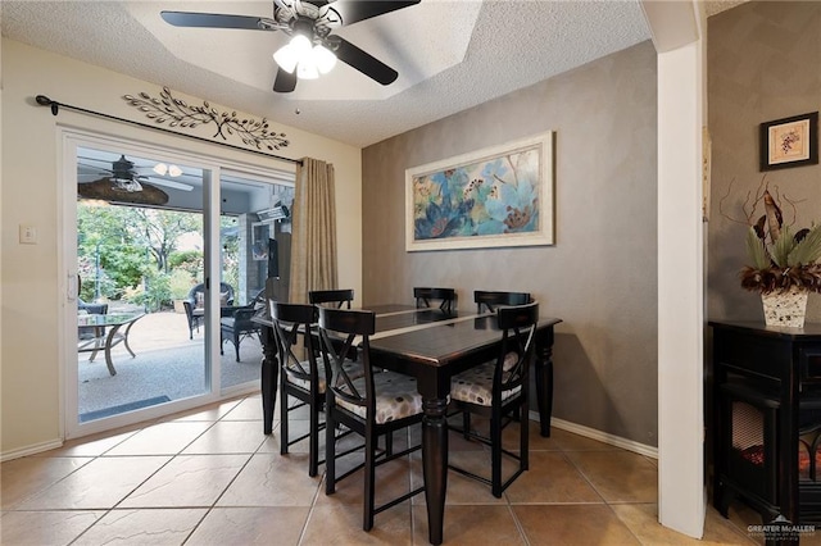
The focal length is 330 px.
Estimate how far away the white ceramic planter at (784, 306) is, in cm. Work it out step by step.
Edge pixels: (762, 308), (807, 308)
Actual size ≈ 18.9 cm
Apparent size = 807 - 762 = 45 px
Distance = focal length * actual size / apparent size = 330 * 18.9 / 45 = 138.6 cm
